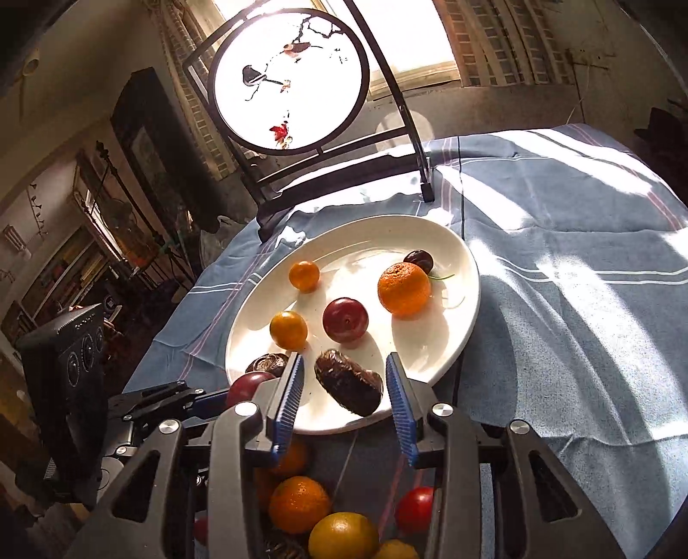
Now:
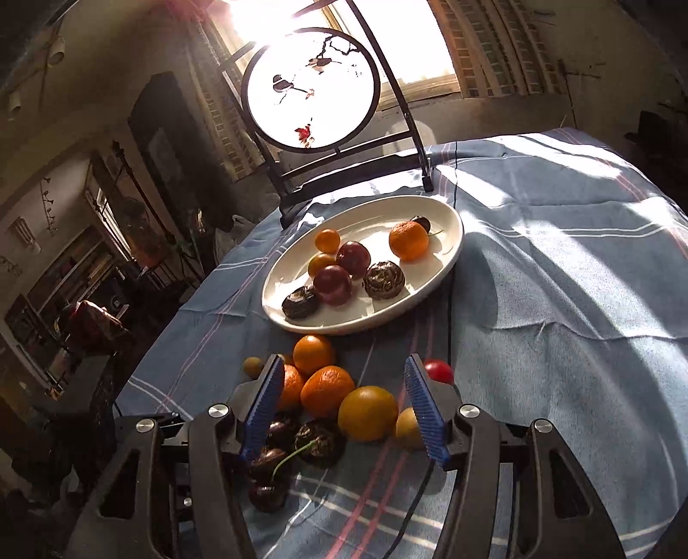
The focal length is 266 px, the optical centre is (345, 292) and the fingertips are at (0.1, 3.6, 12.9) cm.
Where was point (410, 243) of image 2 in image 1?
[406, 296]
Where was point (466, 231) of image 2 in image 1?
[481, 276]
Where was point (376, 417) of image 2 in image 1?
[350, 553]
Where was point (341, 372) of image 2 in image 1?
[313, 492]
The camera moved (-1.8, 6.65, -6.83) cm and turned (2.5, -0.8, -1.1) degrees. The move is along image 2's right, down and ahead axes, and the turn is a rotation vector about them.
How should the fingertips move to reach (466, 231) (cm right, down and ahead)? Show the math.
Match in image 1: (481, 276)
Lens distortion: too large to triangulate
Estimated depth ≈ 28.8 cm
Right of the camera ≈ 14.5 cm
Down from the camera ≈ -7.3 cm
From the fingertips = (right, down, depth) - fingertips = (14.5, -7.3, 28.8) - (0.1, 3.6, 12.9) = (14.4, -10.9, 15.9) cm
Would the fingertips close on that exact spot? no
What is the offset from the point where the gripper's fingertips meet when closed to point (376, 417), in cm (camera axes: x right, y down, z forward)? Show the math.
Match in image 1: (350, 553)
Lens distortion: too large to triangulate
Estimated depth ≈ 15.1 cm
Right of the camera ≈ 1.9 cm
Down from the camera ≈ 7.7 cm
From the fingertips = (right, down, depth) - fingertips = (1.9, 7.7, 15.1) - (0.1, 3.6, 12.9) = (1.8, 4.1, 2.2) cm
Would the fingertips close on that exact spot? no
